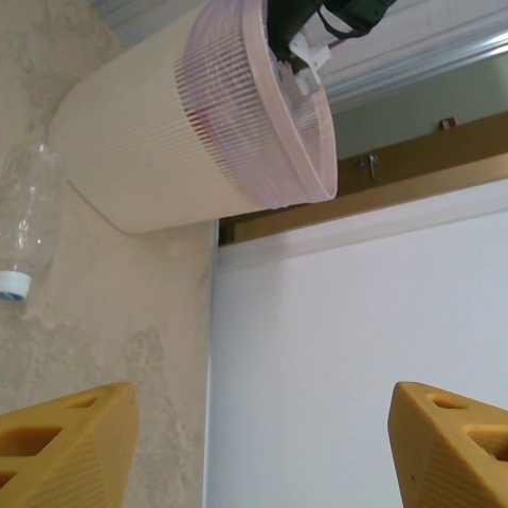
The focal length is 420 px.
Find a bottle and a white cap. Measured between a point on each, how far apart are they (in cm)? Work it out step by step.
Bottle: at (22, 230), depth ≈ 40.1 cm
White cap: at (11, 285), depth ≈ 37.9 cm
Offset in the image plane ≈ 5.2 cm
Depth offset = 40.1 - 37.9 = 2.2 cm
Total distance = √(offset in the image plane² + depth offset²) = √(5.2² + 2.2²) = 5.6 cm
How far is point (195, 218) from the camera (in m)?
0.563
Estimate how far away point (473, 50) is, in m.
0.773
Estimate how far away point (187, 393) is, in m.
0.662
